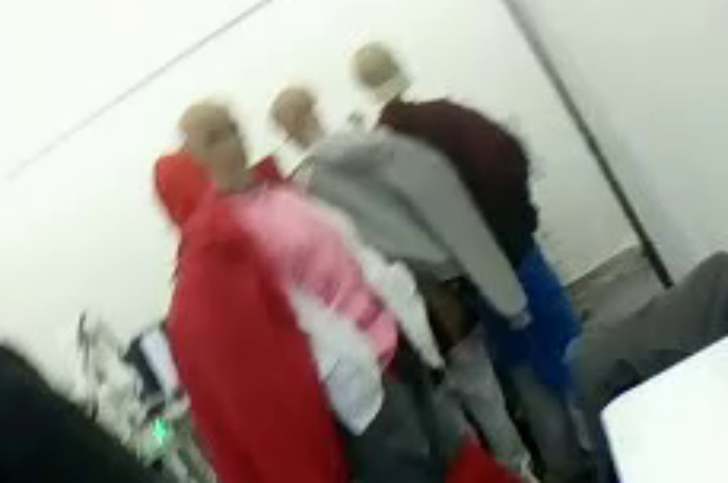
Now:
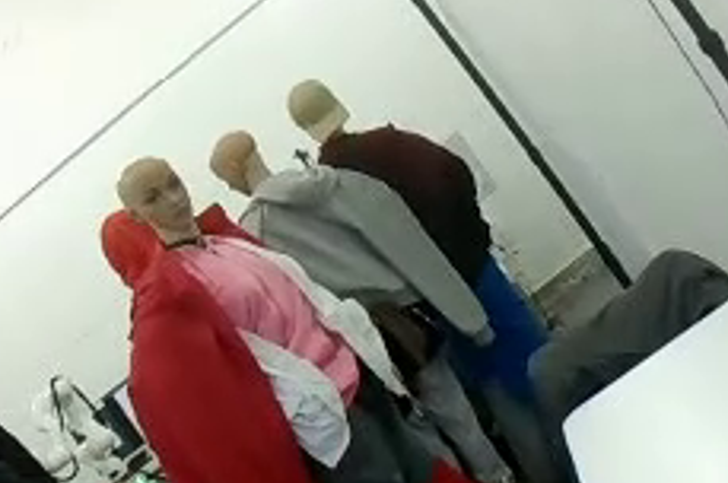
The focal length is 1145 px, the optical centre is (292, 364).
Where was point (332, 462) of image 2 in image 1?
[359, 427]
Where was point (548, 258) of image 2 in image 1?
[587, 251]
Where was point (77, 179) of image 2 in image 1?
[132, 115]
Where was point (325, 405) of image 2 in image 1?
[360, 368]
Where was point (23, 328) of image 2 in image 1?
[60, 261]
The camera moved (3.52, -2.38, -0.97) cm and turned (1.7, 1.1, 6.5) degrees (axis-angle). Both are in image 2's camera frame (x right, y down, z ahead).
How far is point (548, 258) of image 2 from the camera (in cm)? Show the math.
Same point in image 1: (587, 251)
Lens distortion: too large to triangulate
Estimated depth ≈ 489.7 cm
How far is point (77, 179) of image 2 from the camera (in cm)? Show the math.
Same point in image 1: (132, 115)
Lens distortion: small
Without the rotation = (132, 115) rotated by (-1.7, -1.1, -6.5) degrees = (85, 170)
Disparity in y = 170 − 179 = -9 px, too small to triangulate
Estimated depth ≈ 541.9 cm
